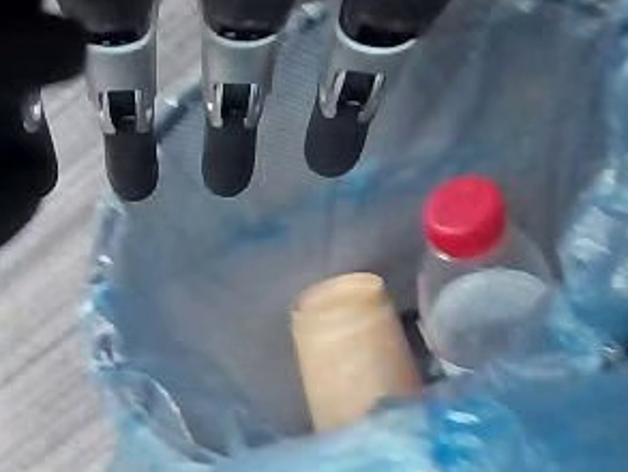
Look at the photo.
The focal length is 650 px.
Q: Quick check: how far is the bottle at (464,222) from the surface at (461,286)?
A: 0.032 m
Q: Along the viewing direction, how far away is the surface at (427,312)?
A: 0.341 m
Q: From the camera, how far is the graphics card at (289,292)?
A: This photo doesn't show any graphics card.
